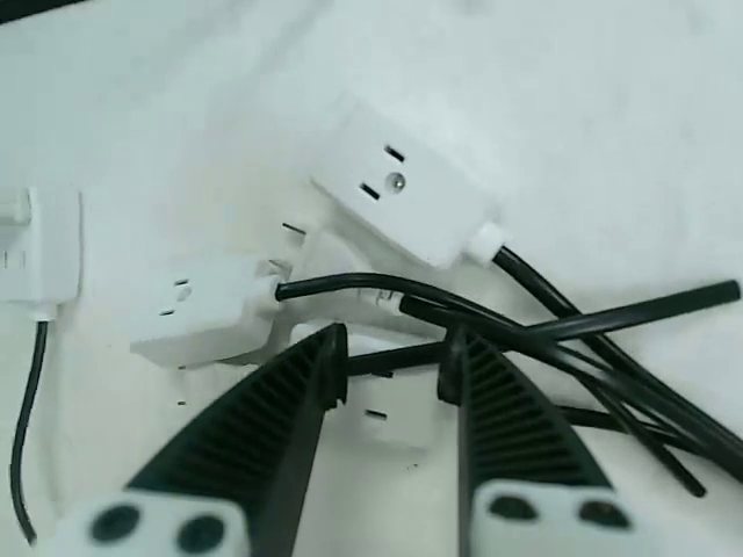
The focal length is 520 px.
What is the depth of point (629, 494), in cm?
13.4
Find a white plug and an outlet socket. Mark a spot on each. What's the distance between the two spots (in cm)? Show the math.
White plug: at (390, 420), depth ≈ 14.1 cm
Outlet socket: at (402, 196), depth ≈ 13.6 cm
Gap in the image plane ≈ 6.0 cm
Depth gap = 14.1 - 13.6 = 0.5 cm
Distance = √(gap in the image plane² + depth gap²) = √(6.0² + 0.5²) = 6.0 cm
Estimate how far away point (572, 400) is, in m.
0.139
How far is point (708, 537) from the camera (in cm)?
12.7
